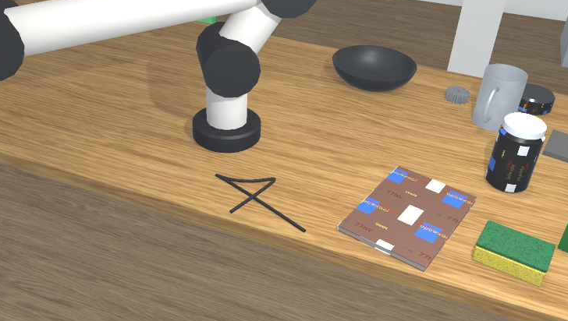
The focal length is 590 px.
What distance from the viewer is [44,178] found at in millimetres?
2315

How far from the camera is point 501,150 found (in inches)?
38.44

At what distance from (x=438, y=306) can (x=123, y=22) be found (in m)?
1.403

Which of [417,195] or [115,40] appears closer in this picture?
[417,195]

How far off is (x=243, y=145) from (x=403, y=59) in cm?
49.1

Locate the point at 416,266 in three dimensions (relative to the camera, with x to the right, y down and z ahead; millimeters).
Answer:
(187, 150, 841)

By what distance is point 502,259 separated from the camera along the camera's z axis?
0.834 metres

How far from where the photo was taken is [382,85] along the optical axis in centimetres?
123.1

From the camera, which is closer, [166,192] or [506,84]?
[166,192]

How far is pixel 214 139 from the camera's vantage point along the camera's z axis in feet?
3.407

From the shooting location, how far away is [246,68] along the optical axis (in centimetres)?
98.0

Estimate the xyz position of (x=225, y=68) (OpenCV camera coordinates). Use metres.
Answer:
(-0.095, -0.152, 0.970)

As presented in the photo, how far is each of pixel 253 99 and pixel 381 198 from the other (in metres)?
0.399

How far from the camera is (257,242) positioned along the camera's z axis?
208.1 cm

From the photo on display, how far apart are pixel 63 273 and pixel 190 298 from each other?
430 mm

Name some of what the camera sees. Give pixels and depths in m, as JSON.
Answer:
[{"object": "mug", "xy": [498, 95], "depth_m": 1.137}, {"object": "gear", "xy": [457, 95], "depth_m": 1.259}, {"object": "can", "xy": [536, 100], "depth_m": 1.227}]

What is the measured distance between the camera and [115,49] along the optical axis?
1394mm

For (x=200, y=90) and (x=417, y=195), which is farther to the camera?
(x=200, y=90)
